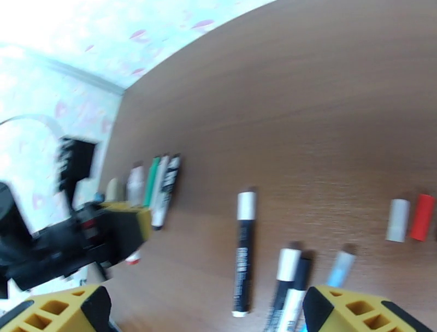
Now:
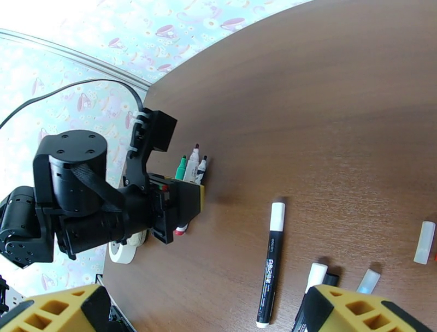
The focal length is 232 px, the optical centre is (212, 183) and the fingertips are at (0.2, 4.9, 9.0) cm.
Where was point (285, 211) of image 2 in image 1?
[257, 199]
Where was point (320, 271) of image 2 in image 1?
[294, 256]
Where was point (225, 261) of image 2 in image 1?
[200, 254]
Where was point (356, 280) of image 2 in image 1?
[330, 263]
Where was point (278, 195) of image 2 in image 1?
[248, 185]
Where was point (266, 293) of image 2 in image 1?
[241, 282]
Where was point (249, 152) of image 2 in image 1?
[219, 146]
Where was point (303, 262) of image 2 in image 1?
[276, 249]
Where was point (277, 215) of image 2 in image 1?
[248, 204]
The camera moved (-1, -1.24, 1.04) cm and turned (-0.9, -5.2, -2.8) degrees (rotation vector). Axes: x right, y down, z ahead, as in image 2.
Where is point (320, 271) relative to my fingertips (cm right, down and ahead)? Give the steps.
Match in image 1: (294, 256)
Lens distortion: too large to triangulate
Depth ≈ 19.0 cm
Right of the camera ≈ 10.3 cm
Down from the camera ≈ 8.4 cm
Offset = (right, down, depth) − fingertips = (10.3, 8.4, 19.0) − (0.2, 4.9, 9.0) = (10.1, 3.5, 10.0) cm
Would the fingertips close on that exact spot? no
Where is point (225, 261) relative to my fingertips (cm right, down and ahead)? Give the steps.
Match in image 1: (200, 254)
Lens distortion: small, but the shift is too small to rely on once the turn is undone
Depth ≈ 29.9 cm
Right of the camera ≈ 1.7 cm
Down from the camera ≈ 10.4 cm
Offset = (right, down, depth) − fingertips = (1.7, 10.4, 29.9) − (0.2, 4.9, 9.0) = (1.5, 5.5, 20.9) cm
Would the fingertips close on that exact spot? no
